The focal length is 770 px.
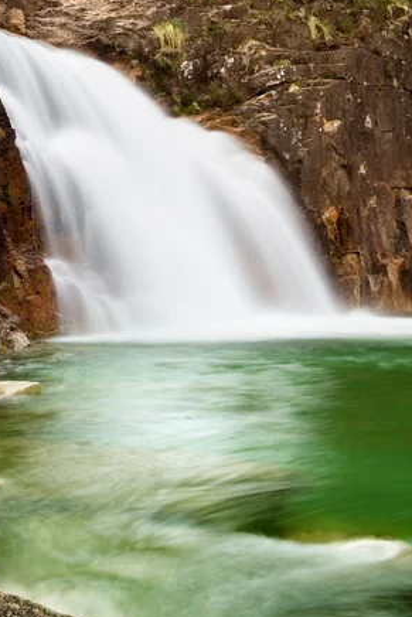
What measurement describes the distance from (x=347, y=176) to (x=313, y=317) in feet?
13.0

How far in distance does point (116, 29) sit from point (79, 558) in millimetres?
17609

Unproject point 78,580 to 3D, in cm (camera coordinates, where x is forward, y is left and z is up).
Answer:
(322, 54, -115)

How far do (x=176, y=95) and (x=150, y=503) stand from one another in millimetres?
15767

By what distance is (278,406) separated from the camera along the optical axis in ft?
23.5

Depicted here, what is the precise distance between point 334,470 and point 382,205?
14.7 metres

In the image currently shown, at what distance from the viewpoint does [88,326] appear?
510 inches

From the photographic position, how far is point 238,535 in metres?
3.79

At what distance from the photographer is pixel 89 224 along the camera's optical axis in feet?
46.0

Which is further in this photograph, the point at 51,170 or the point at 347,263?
the point at 347,263

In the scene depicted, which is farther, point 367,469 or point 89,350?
point 89,350

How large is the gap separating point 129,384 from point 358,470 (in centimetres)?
379

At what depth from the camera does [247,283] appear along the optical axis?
52.3ft

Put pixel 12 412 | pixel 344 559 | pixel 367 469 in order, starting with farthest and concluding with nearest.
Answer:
pixel 12 412 → pixel 367 469 → pixel 344 559

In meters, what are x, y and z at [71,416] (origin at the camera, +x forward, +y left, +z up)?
(6.61, 1.15, -0.93)

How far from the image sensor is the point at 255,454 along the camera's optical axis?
5378mm

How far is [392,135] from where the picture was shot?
19025mm

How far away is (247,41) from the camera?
19.1 meters

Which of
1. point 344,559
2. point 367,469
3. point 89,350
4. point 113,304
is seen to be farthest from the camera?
point 113,304

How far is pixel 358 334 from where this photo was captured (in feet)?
42.8

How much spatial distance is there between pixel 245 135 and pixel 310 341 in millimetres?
7136

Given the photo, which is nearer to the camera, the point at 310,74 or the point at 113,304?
the point at 113,304

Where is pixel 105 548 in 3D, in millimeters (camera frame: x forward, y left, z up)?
(3604, 474, -1130)
